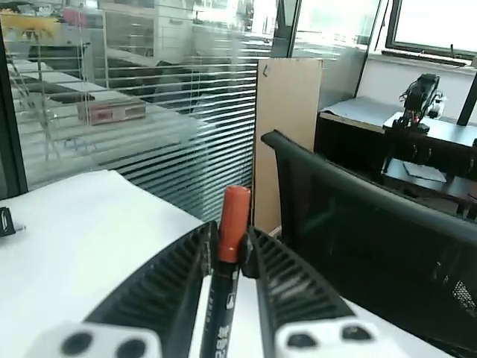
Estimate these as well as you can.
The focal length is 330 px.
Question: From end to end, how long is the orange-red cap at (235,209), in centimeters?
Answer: 3.1

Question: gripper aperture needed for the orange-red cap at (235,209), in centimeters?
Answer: 1.0

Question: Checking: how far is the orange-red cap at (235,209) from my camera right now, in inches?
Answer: 5.2

